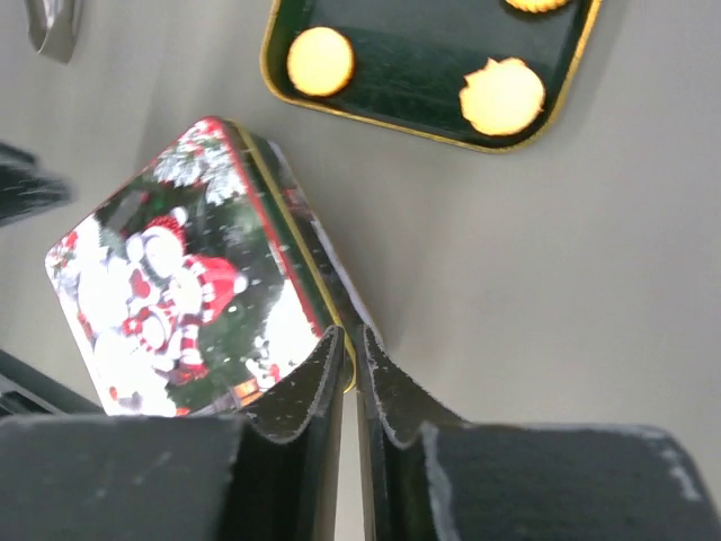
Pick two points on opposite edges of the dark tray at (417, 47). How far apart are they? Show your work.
Physical size ≈ 17.9 cm
Edge pixels: (264, 76), (572, 76)
Size in the image = 572 − 264 = 308 px
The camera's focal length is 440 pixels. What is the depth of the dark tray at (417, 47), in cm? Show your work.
Distance = focal length × physical size / size in the image = 440 × 17.9 / 308 = 25.6 cm
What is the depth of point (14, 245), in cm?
39.1
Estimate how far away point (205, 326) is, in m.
0.245
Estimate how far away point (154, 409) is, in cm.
26.2
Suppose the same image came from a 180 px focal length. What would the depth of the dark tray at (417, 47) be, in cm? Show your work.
Distance = focal length × physical size / size in the image = 180 × 17.9 / 308 = 10.5 cm
